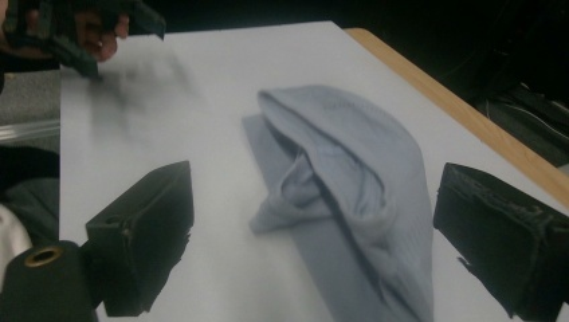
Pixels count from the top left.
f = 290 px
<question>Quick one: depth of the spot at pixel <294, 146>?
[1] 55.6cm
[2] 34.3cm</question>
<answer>[2]</answer>
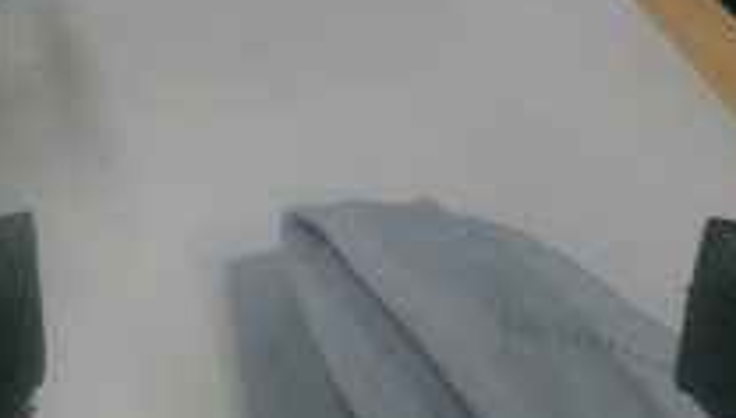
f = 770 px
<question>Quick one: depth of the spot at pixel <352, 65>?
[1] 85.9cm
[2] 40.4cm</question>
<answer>[2]</answer>
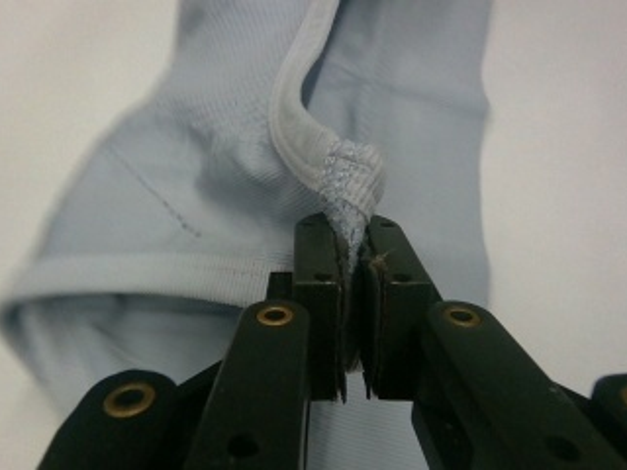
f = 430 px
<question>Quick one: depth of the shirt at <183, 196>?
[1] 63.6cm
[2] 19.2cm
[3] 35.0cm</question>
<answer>[2]</answer>
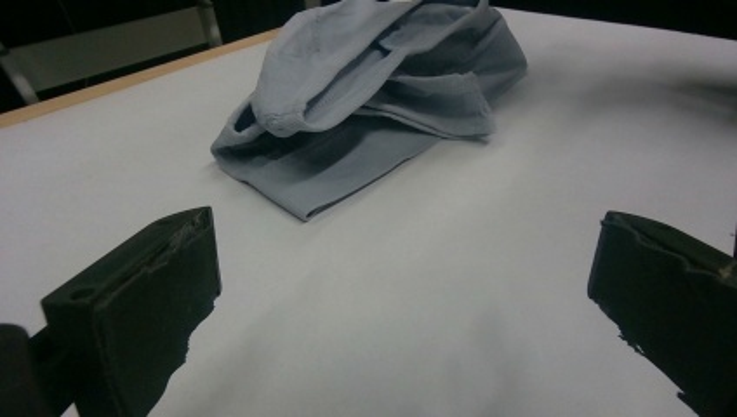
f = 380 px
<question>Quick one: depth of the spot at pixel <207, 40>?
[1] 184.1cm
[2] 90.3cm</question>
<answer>[1]</answer>
